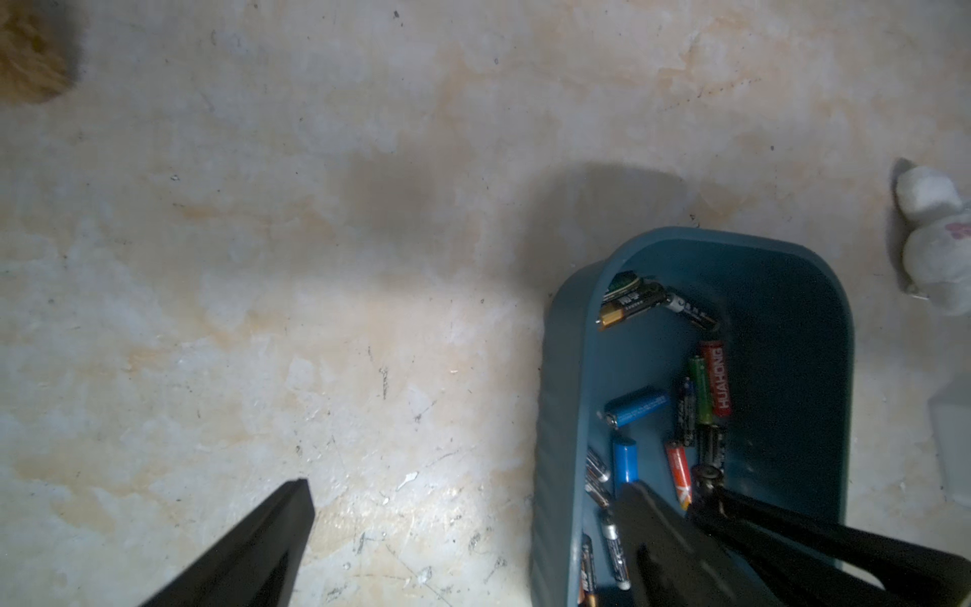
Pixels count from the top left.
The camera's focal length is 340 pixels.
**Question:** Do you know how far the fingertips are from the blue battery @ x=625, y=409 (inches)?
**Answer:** About 6 in

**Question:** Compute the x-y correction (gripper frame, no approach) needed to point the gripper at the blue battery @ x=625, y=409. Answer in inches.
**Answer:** Right by 4 in / down by 3 in

